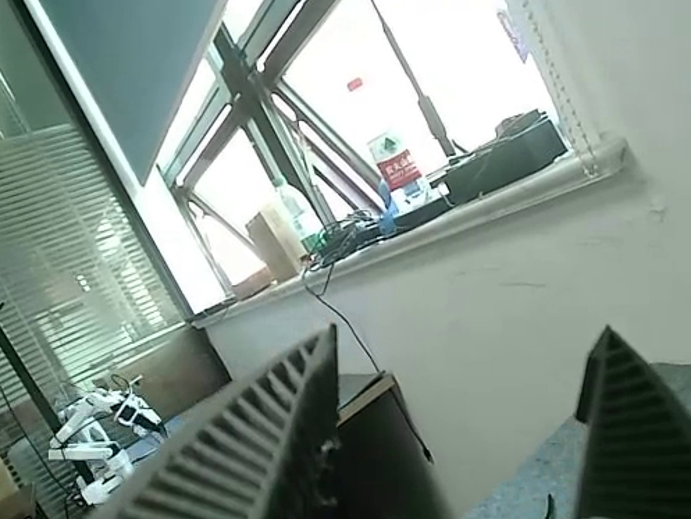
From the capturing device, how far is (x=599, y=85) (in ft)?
2.017

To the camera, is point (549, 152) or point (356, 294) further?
point (356, 294)

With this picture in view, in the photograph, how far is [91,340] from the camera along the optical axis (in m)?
1.987

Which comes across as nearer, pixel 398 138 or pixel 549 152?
pixel 549 152

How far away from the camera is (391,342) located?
106.7 cm

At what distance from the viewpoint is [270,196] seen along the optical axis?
146.9 cm

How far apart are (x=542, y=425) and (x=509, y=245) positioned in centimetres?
25.4

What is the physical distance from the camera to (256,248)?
161.6cm

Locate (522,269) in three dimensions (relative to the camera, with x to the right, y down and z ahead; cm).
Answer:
(22.2, 1.2, 77.7)

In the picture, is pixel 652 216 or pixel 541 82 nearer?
pixel 652 216

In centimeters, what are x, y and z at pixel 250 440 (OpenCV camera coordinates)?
(-1.6, 3.0, 10.4)

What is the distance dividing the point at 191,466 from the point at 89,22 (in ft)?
5.548

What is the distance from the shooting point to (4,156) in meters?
2.014

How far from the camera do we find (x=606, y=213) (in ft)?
2.145

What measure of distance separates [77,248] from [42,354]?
33.7 cm

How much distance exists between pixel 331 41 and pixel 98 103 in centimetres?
89.3

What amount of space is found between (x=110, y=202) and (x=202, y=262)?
0.342 meters

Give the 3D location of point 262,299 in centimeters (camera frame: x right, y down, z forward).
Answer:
(-20.0, 9.7, 151.6)

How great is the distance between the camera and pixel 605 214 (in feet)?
2.152

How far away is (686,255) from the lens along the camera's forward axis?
1.965ft

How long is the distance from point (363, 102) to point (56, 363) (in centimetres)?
138.9

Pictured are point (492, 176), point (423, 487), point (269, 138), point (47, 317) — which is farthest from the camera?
point (47, 317)

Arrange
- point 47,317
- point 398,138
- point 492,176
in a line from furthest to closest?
point 47,317
point 398,138
point 492,176
